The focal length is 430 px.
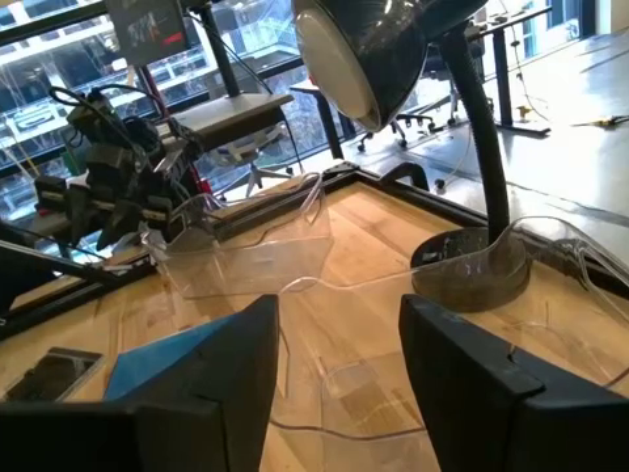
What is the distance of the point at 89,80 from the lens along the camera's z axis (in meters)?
2.959

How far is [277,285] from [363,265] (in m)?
0.126

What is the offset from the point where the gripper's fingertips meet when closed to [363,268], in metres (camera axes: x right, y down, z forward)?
(0.058, 0.025, 0.469)

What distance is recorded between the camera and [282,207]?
0.823 meters

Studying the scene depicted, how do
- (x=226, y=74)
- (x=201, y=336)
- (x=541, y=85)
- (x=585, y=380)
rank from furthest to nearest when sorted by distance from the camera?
(x=541, y=85) > (x=226, y=74) > (x=201, y=336) > (x=585, y=380)

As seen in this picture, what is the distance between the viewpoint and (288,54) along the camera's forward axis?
129.62 inches

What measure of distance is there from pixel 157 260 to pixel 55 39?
2.942 m

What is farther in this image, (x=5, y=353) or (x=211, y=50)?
(x=211, y=50)

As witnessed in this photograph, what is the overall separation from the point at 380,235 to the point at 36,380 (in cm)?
52.6

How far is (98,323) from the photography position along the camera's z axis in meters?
0.660

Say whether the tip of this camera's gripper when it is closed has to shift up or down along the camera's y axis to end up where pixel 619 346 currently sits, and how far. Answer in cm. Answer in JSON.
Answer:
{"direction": "down", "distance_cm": 7.3}

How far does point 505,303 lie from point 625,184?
217.5cm

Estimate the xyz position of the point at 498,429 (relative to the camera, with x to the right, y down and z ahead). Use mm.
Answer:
(27, 29, 63)

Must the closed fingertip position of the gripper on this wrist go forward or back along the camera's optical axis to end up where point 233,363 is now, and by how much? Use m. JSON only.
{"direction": "back", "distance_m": 0.041}

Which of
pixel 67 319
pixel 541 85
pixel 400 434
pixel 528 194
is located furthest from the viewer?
pixel 541 85

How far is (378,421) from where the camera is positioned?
0.361m

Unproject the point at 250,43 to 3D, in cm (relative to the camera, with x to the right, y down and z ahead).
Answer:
(-48.8, -146.6, 322.5)

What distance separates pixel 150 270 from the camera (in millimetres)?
763

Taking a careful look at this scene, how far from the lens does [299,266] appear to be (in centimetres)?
63.3

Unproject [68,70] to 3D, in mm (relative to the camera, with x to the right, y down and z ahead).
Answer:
(-1716, -1156, 2896)

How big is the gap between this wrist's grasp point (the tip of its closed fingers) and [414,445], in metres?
0.275

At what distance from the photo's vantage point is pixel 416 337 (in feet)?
0.305

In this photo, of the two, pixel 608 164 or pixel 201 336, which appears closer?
pixel 201 336

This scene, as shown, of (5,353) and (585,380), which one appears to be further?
(5,353)

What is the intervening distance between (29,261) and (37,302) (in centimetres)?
10.7

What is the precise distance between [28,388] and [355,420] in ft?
1.516

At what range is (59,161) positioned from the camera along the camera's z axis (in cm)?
303.2
